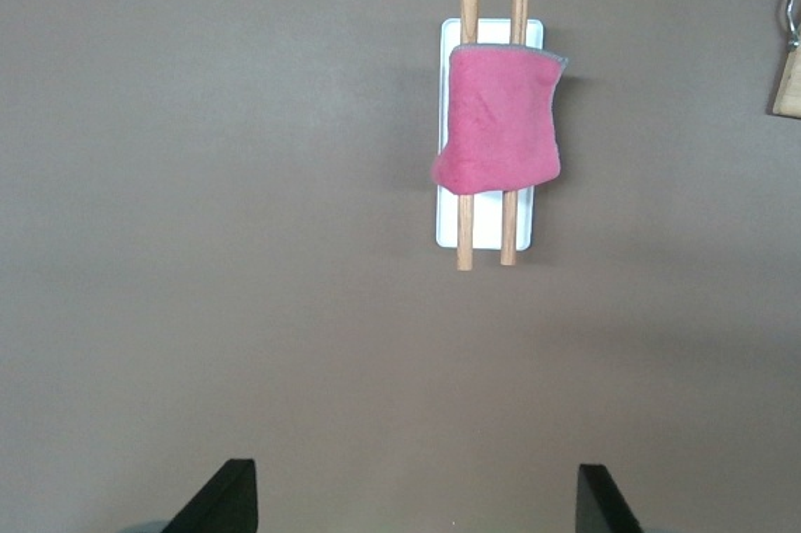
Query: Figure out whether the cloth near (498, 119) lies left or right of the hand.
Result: Right.
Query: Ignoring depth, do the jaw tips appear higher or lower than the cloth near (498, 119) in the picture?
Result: Lower.
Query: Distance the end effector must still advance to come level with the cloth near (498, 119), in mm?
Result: 324 mm.
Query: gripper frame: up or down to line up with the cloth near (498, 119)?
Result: Up.
